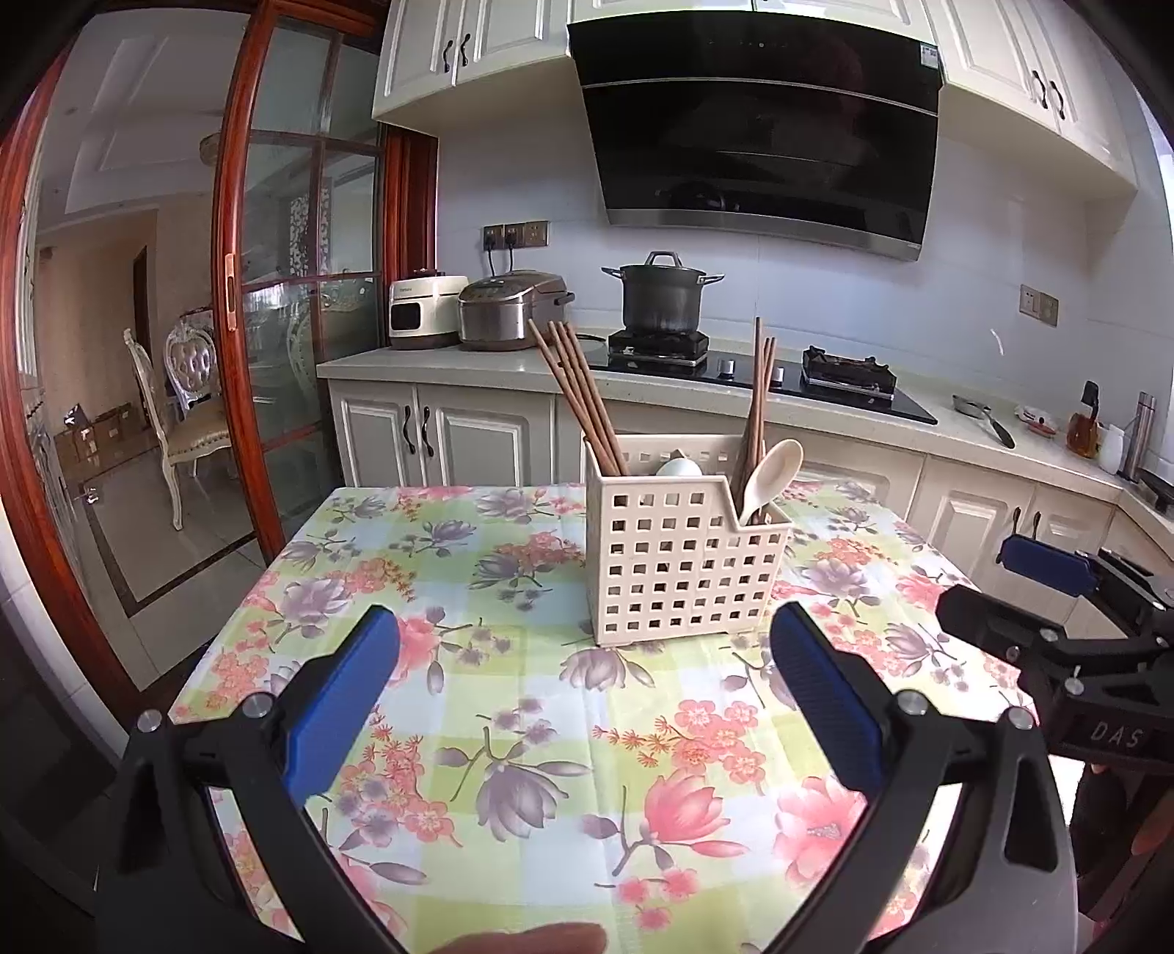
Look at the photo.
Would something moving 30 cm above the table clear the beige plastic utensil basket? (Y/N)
Y
